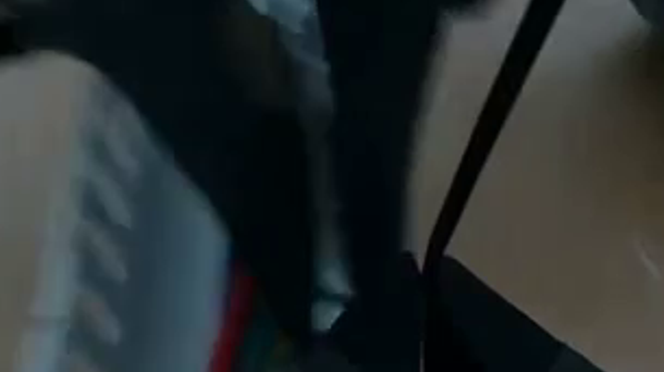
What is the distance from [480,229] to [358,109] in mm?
67

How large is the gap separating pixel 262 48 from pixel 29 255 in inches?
3.59

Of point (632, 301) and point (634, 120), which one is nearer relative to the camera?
point (632, 301)

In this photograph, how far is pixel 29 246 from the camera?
6.75 inches

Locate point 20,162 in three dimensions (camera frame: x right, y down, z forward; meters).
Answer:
(-0.080, -0.006, 0.185)

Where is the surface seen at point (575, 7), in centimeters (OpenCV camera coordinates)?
(7.1, -5.2, 20.3)

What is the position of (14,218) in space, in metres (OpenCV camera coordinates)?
(-0.078, 0.008, 0.176)

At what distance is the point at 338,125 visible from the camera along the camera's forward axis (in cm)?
11.3

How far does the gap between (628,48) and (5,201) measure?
16.9 centimetres

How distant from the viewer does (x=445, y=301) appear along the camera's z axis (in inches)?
3.41

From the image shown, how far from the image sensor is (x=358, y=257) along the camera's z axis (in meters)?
0.12

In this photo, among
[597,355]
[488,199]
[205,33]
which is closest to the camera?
[205,33]

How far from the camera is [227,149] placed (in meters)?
0.11

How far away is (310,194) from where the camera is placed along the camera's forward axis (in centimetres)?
11.7

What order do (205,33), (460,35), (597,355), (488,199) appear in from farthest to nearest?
(460,35), (488,199), (597,355), (205,33)

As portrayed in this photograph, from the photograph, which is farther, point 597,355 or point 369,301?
point 597,355

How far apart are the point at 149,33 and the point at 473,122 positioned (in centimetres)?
9.8

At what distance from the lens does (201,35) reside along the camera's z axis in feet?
0.35

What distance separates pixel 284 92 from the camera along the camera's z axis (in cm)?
11.5

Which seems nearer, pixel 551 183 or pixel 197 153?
pixel 197 153

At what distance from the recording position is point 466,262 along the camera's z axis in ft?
0.53

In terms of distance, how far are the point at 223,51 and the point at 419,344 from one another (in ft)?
0.18
